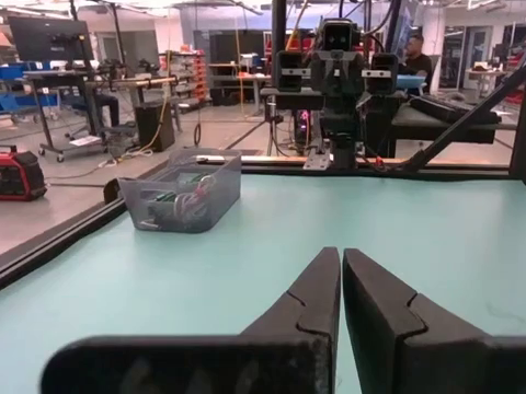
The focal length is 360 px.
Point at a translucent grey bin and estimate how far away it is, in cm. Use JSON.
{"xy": [179, 203], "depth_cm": 54.8}
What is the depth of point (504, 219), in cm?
57.5
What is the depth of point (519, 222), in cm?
56.0
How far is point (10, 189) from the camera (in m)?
3.338
